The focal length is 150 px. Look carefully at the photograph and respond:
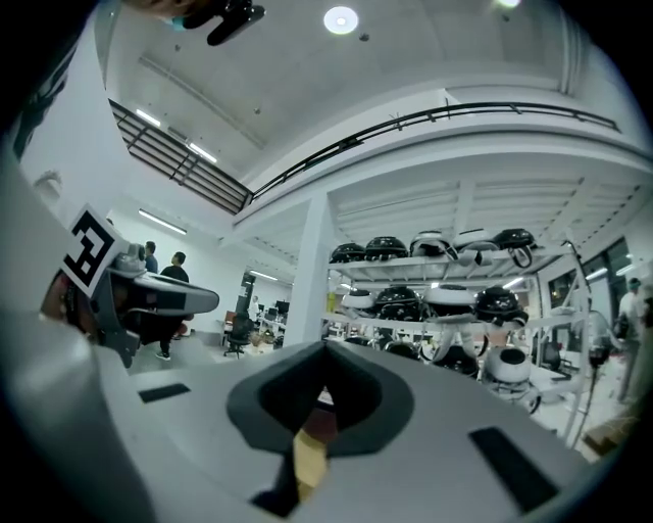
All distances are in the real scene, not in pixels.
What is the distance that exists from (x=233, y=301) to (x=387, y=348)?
4.27m

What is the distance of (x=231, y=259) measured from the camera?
396.8cm

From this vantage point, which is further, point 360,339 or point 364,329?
point 364,329

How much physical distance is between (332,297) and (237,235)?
2.62 metres

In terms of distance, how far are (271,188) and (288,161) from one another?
4.059 ft

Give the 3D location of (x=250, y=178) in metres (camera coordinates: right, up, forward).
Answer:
(-2.455, 2.729, 4.270)

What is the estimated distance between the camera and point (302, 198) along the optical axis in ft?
5.72

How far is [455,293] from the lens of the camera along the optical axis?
711mm

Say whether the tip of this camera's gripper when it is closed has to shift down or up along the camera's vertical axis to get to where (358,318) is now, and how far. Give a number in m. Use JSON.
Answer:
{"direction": "down", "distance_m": 0.328}

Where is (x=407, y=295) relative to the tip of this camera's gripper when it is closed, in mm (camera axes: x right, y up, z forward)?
(547, -163, 852)

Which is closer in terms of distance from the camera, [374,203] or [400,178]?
[400,178]

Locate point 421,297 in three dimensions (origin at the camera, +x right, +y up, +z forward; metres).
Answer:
(0.705, -0.255, 1.033)

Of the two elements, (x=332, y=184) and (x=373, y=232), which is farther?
(x=373, y=232)

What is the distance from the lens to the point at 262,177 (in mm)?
4036

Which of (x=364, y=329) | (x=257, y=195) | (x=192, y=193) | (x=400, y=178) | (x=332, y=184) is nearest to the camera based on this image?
(x=400, y=178)

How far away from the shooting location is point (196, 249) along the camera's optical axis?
3174 mm

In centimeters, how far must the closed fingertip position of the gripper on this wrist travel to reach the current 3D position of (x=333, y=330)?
659.5

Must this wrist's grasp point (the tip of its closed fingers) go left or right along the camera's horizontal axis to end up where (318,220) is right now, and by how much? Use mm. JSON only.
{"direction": "left", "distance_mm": 74}

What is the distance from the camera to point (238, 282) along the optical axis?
4.11m

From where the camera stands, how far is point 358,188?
1411 millimetres

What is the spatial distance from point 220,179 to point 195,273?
7.608 feet

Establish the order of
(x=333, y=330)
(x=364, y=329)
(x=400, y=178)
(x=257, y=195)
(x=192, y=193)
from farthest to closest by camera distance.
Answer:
1. (x=333, y=330)
2. (x=364, y=329)
3. (x=257, y=195)
4. (x=192, y=193)
5. (x=400, y=178)

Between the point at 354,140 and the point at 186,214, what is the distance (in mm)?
3285

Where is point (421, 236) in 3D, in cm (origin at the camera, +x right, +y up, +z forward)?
(65.9, 18.9, 96.9)

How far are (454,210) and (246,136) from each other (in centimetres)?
567.9

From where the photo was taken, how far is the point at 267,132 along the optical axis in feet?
11.69

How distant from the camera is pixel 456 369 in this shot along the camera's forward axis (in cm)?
63.8
